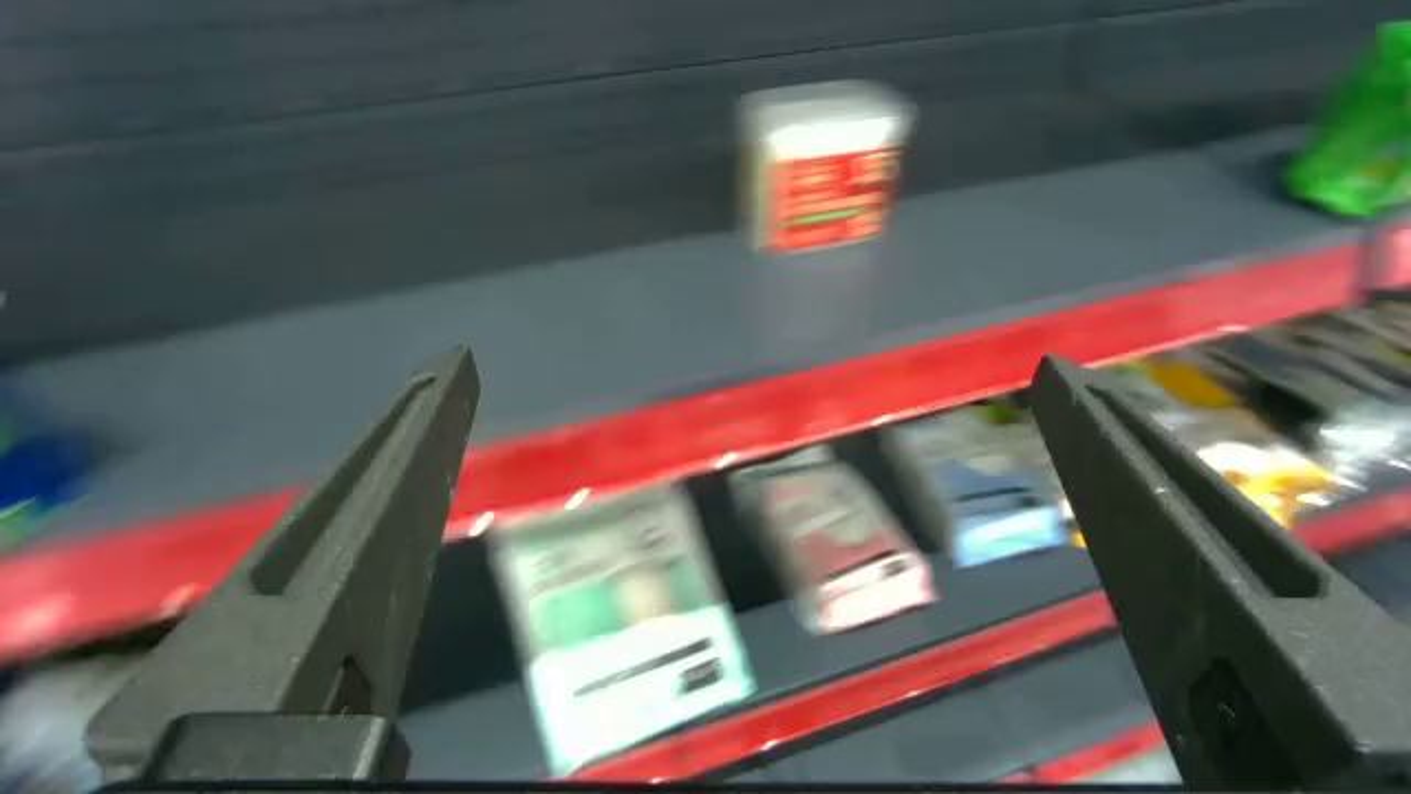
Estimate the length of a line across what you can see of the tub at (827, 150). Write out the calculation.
Physical size ~ 9.6 cm
Opposite edges: (825, 83), (830, 246)
Size in the image = sqrt((830 - 825)**2 + (246 - 83)**2) = 163 px
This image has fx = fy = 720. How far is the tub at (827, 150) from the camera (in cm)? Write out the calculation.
Depth = focal length * physical size / size in the image = 720 * 9.6 / 163 = 42.4 cm
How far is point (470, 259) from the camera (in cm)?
49.4
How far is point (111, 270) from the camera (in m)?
0.51
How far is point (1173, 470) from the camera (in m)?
0.10
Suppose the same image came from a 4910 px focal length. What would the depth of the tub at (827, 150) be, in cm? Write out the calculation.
Depth = focal length * physical size / size in the image = 4910 * 9.6 / 163 = 289.2 cm
